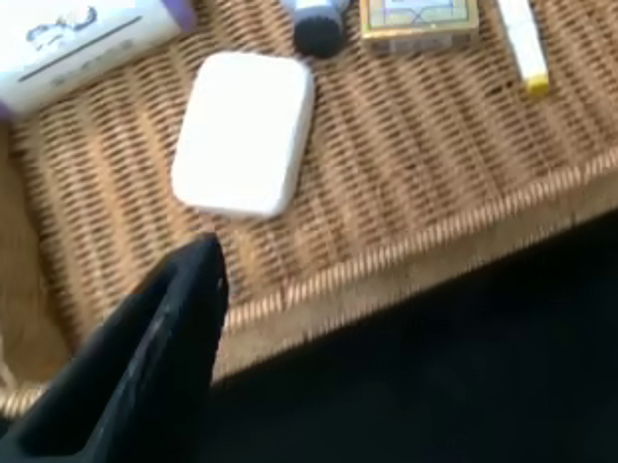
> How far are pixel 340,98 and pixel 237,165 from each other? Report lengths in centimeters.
7.1 cm
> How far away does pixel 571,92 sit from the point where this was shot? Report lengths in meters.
It's 0.326 m away.
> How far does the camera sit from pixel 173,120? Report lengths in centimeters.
Its depth is about 37.0 cm.
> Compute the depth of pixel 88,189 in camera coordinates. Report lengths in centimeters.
Estimated at 36.8 cm.
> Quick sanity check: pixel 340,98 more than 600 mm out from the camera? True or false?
false
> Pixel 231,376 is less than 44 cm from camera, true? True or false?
true
